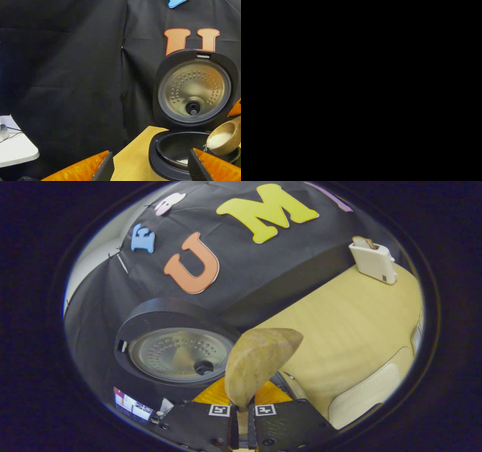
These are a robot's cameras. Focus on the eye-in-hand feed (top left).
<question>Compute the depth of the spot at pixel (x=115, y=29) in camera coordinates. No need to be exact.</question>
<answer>94 cm</answer>
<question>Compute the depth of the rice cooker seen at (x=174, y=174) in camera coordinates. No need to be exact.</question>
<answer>22 cm</answer>
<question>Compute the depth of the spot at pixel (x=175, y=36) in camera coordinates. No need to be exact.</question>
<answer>81 cm</answer>
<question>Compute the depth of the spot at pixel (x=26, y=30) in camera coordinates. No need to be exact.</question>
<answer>63 cm</answer>
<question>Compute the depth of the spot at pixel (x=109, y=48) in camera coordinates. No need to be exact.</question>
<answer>94 cm</answer>
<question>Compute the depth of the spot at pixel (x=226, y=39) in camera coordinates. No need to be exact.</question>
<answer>63 cm</answer>
